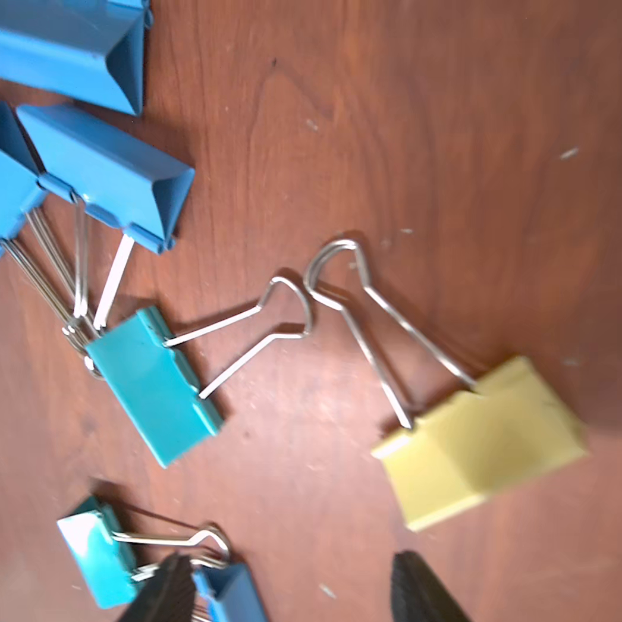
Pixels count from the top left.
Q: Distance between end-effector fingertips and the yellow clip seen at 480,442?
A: The yellow clip seen at 480,442 sits 59 mm from the gripper's fingertips.
